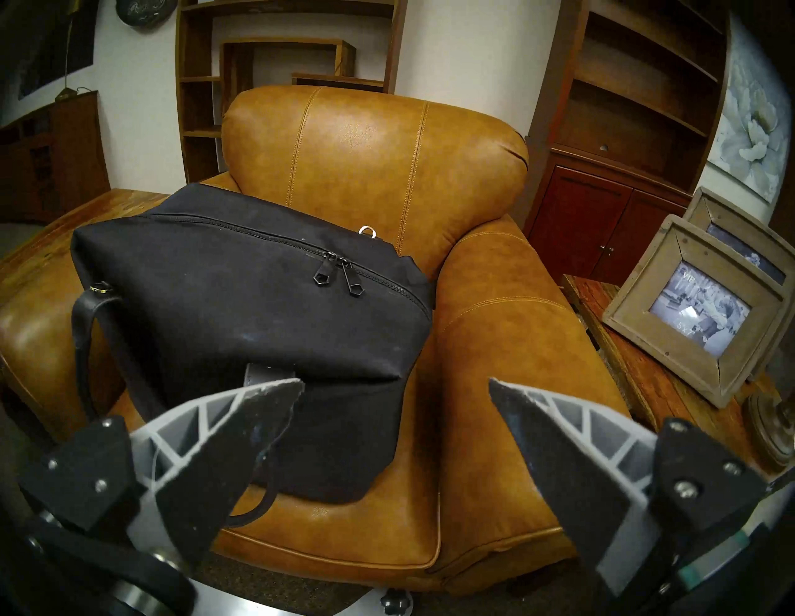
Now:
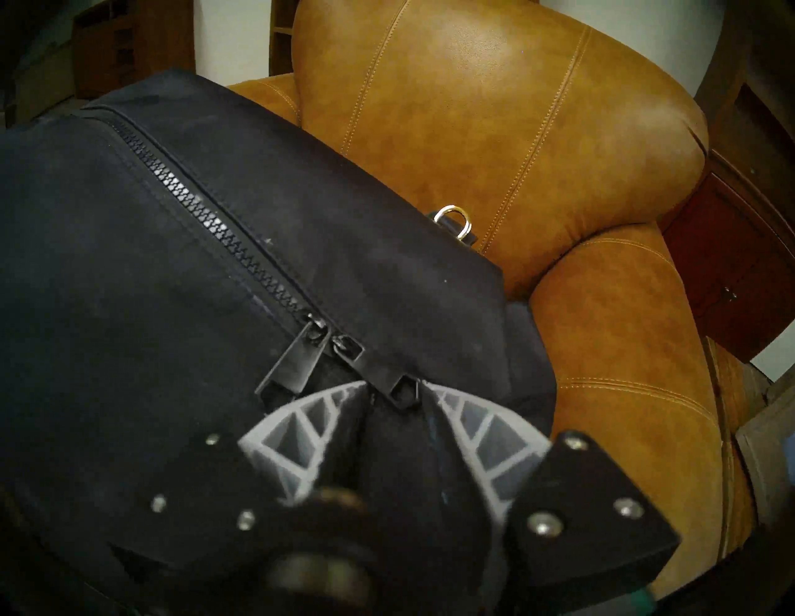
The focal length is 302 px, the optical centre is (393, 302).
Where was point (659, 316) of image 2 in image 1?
[509, 265]
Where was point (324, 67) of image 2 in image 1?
[259, 168]
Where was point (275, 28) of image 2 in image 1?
[183, 133]
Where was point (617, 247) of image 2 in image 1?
[478, 238]
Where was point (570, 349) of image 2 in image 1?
[460, 297]
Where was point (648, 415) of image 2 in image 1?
[508, 309]
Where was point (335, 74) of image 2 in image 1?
[269, 171]
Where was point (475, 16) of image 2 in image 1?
[353, 117]
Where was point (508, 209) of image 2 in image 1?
[404, 233]
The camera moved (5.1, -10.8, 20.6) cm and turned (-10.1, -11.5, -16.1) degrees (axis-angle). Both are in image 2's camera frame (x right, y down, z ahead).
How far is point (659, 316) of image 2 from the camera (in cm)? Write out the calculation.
Same point in image 1: (509, 265)
Lens distortion: too large to triangulate
Depth ≈ 32.7 cm
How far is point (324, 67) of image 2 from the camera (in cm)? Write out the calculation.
Same point in image 1: (259, 168)
Lens distortion: too large to triangulate
Depth ≈ 47.9 cm
